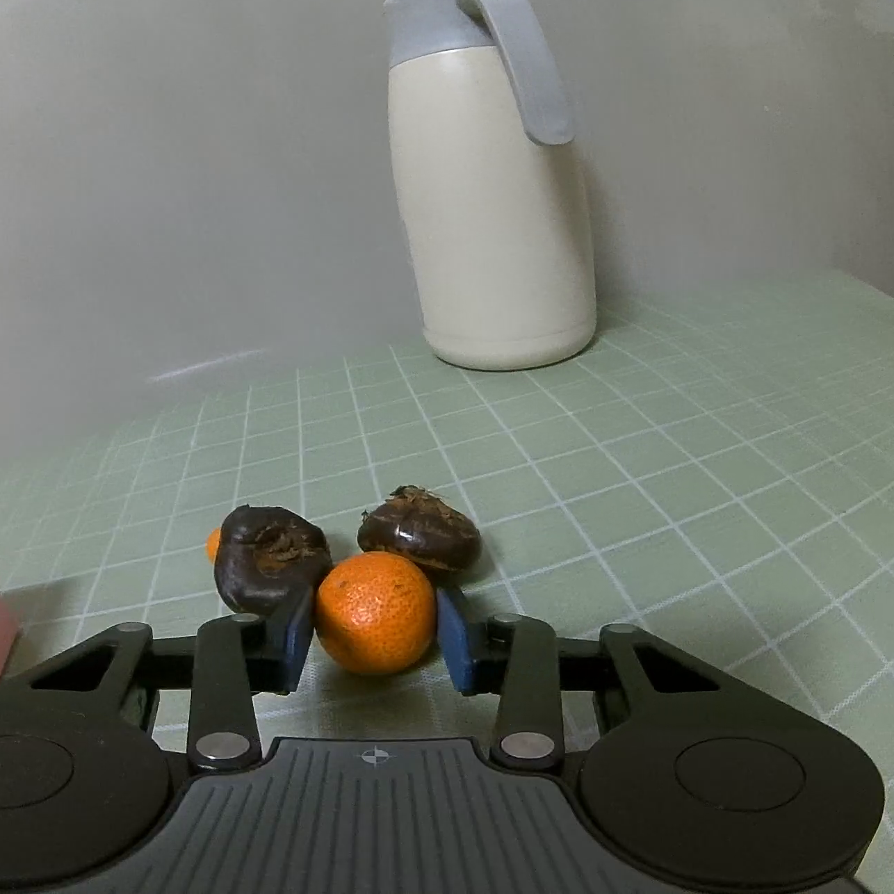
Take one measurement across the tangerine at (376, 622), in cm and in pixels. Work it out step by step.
True size: about 3.7 cm
Edges: (376, 551), (376, 676)
Size in pixels = 676 - 551 = 125 px
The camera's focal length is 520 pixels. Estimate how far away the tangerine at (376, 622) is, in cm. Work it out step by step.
Depth = focal length * true size / size in pixels = 520 * 3.7 / 125 = 15.4 cm
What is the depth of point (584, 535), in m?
0.191
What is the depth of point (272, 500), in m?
0.259
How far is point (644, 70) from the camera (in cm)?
31.8
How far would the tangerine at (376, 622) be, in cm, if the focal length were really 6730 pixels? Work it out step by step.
Depth = focal length * true size / size in pixels = 6730 * 3.7 / 125 = 199.2 cm
